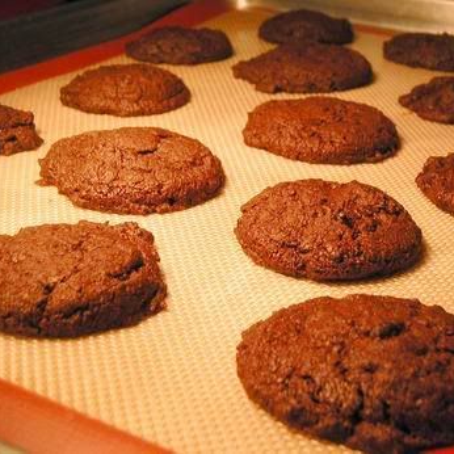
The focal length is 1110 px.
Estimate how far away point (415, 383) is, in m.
0.355
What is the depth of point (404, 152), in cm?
53.1
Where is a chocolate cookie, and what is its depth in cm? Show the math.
Position in the image: (328, 231)
Opposite edges: (238, 223), (420, 239)
Size in the image = sqrt((420 - 238)^2 + (239 - 223)^2) = 183 px
Physical size: about 7.2 cm
Depth = focal length * physical size / size in the image = 1110 * 7.2 / 183 = 43.7 cm
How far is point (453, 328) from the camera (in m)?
0.376
